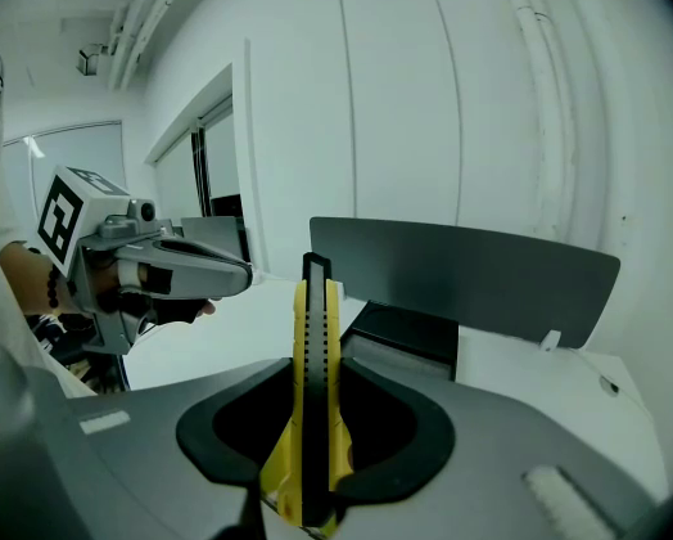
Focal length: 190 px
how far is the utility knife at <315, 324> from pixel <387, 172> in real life Approx. 535mm
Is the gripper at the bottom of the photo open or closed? It is closed around an object.
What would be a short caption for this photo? Gripper's view over a white worktable
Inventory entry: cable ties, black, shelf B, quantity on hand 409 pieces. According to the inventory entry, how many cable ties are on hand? 409 pieces
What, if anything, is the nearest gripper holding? A yellow and black utility knife
